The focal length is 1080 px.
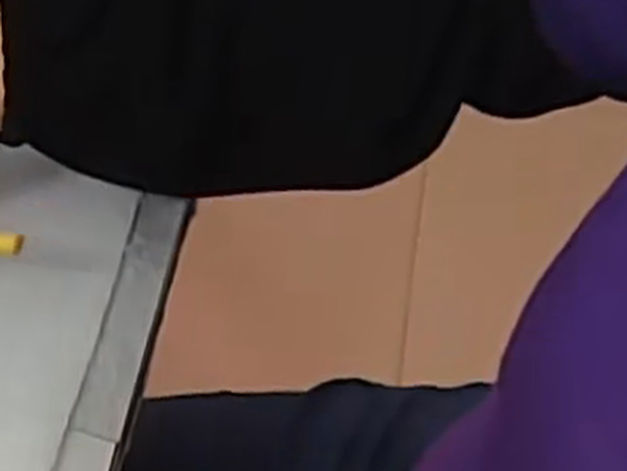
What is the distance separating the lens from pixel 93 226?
37.5 centimetres

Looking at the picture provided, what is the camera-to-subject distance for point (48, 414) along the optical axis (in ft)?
1.126

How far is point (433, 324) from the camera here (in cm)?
69.5

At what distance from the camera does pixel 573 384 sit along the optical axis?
0.959 ft

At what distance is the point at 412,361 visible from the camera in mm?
710

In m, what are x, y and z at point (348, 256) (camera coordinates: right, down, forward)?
(0.019, 0.012, 0.668)

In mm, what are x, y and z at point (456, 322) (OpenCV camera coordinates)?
(83, 52, 695)

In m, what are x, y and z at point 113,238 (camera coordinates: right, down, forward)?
(-0.070, 0.001, 0.376)

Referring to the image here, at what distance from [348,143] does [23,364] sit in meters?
0.134

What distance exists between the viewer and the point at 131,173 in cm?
36.1

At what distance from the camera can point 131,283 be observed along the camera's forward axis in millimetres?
376

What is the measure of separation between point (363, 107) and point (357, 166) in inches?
1.06

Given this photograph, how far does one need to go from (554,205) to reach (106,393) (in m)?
0.357

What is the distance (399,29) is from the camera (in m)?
0.356

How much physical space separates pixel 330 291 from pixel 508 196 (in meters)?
0.121

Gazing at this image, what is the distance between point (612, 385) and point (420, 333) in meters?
0.422

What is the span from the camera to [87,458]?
341 mm
